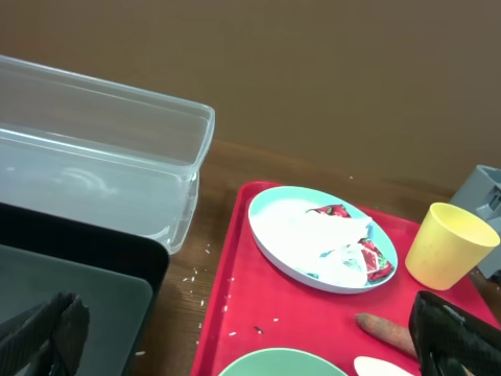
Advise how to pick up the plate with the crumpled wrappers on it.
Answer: Grip it by the rim and keep it level so the wrappers don't slide off.
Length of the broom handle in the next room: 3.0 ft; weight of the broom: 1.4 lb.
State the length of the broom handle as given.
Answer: The broom handle is 3.0 ft long.
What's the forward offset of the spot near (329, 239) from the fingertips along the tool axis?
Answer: Approximately 269 mm.
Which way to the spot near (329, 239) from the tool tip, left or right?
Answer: Right.
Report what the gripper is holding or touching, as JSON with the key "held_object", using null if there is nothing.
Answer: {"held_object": null}
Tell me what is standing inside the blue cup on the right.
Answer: The cup is yellow, not blue.
